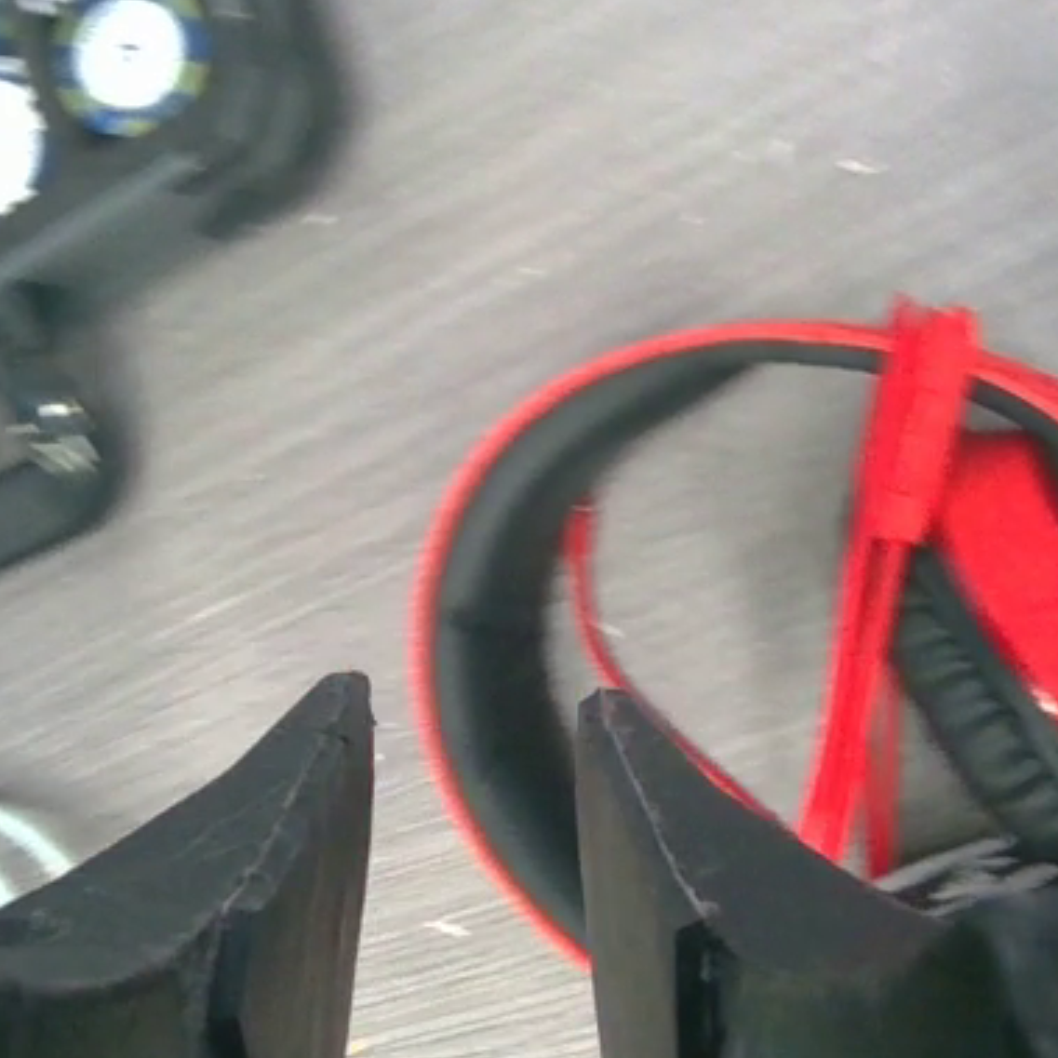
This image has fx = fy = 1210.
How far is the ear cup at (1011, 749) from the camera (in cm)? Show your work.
Actual size ~ 1.9 cm
Endpoints: (968, 790), (1047, 718)
Apparent size = sqrt((1047 - 968)**2 + (790 - 718)**2) = 107 px
Depth = focal length * actual size / apparent size = 1210 * 1.9 / 107 = 21.5 cm
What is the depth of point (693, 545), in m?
0.299
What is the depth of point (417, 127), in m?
0.322
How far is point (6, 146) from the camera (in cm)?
31.5
